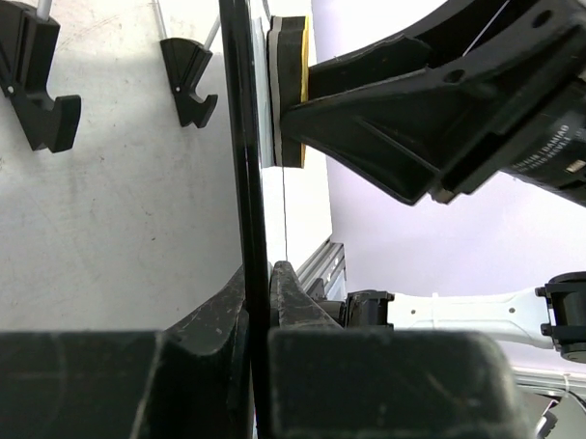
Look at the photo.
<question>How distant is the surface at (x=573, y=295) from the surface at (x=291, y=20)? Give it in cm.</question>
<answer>roughly 44.7 cm</answer>
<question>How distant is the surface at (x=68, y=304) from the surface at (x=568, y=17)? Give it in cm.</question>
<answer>roughly 27.4 cm</answer>
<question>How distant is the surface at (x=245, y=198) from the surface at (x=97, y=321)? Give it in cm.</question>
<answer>roughly 20.6 cm</answer>
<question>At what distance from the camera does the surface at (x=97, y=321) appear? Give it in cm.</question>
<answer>roughly 24.0 cm</answer>
